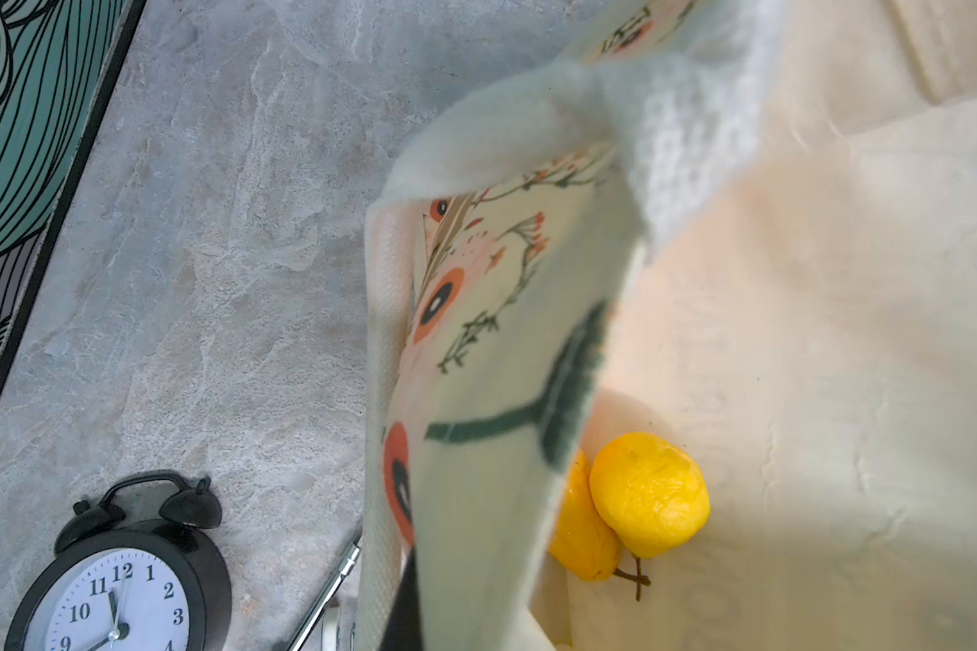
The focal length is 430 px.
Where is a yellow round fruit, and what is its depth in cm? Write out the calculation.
Pixel: (646, 483)
Endpoints: (609, 524), (690, 457)
Size in the image = sqrt((690 - 609)^2 + (524 - 457)^2) = 105 px
True size ≈ 5.4 cm
Depth = focal length * true size / size in the image = 430 * 5.4 / 105 = 22.1 cm
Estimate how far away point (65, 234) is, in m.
0.342
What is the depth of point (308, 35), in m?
0.416
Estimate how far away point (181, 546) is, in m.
0.258
